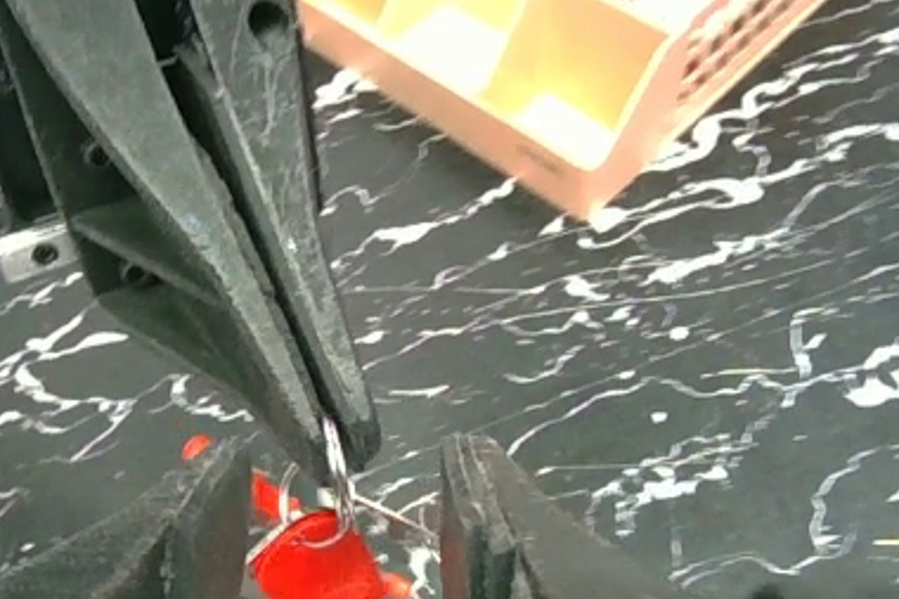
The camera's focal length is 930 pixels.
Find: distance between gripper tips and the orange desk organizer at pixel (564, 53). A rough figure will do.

around 42cm

